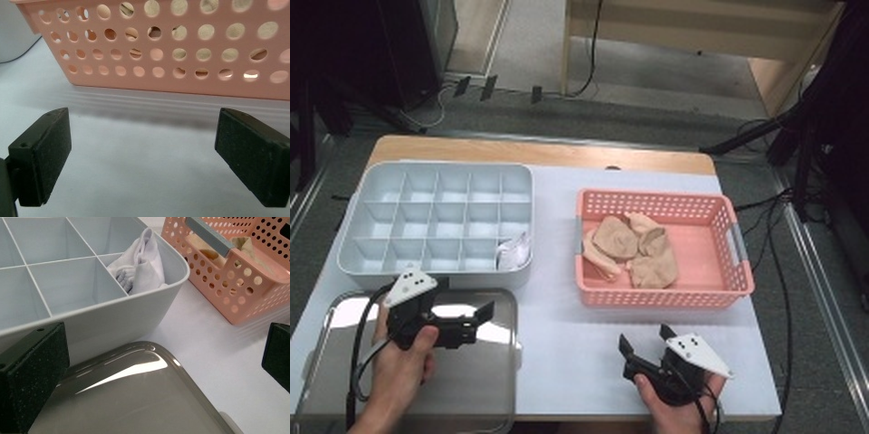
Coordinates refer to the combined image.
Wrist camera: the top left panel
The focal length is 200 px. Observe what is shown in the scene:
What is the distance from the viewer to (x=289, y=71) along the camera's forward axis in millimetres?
125

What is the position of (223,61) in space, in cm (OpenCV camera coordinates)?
(4.9, -3.0, 12.8)

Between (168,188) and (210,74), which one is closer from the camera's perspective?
(168,188)

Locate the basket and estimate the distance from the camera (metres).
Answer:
[188, 49], 0.127 metres

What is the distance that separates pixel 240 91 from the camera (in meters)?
0.146

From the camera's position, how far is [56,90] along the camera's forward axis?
184 mm

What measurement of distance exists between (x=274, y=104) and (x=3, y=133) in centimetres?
21.1

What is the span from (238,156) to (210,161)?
40 millimetres

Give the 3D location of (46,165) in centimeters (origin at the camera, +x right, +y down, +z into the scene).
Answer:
(-3.6, 2.1, 6.9)

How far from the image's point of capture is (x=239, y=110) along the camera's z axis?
14.5cm

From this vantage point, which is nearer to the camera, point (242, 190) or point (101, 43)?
point (242, 190)

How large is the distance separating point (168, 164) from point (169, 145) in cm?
1.4

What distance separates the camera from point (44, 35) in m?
0.142

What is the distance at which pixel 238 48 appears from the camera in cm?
12.0

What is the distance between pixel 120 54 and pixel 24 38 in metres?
0.168

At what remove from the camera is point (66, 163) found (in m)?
0.131

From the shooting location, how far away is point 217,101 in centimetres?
15.2

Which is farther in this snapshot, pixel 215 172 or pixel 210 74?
pixel 210 74
